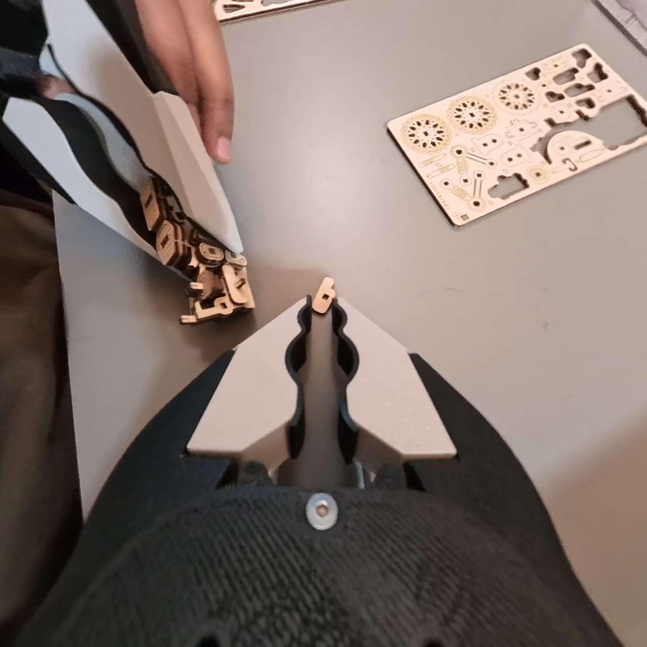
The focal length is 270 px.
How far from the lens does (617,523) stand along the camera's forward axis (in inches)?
4.94

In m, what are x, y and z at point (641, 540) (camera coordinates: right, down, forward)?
(0.145, 0.099, 0.123)

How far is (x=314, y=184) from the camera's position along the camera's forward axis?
0.18 metres

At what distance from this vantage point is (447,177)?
0.18 meters

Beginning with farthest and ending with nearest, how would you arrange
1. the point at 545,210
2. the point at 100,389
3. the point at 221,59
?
the point at 545,210 → the point at 100,389 → the point at 221,59

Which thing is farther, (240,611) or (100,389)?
(100,389)

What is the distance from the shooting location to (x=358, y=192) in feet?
0.58

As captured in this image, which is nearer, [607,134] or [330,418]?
[330,418]

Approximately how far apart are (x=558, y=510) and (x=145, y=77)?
24.9 cm

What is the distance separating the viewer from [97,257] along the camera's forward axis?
0.17 m

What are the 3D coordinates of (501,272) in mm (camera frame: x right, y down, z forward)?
(105, -30, 160)

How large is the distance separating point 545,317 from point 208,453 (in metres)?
0.18

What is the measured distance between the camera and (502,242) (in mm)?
165

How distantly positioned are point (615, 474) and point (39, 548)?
0.27 metres

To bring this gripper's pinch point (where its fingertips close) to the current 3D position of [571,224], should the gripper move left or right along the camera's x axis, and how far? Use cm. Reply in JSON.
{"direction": "right", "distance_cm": 15.2}

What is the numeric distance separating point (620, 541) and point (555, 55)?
0.31 meters

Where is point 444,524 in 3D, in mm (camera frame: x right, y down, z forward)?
(22, 36, 48)

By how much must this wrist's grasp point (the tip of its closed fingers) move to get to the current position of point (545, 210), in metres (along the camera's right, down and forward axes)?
(0.138, -0.056, 0.017)

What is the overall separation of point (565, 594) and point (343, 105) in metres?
0.25

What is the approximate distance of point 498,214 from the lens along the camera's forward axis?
0.557 feet

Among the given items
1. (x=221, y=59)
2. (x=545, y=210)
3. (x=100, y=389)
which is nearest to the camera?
(x=221, y=59)

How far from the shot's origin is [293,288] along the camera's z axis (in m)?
0.16

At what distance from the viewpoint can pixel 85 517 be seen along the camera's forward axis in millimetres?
132

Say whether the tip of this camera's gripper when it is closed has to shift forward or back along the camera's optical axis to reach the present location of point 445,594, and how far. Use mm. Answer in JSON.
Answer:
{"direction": "back", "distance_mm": 112}

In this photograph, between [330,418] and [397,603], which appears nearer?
[397,603]

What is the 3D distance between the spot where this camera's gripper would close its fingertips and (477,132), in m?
0.16

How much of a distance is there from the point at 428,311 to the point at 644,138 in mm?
190
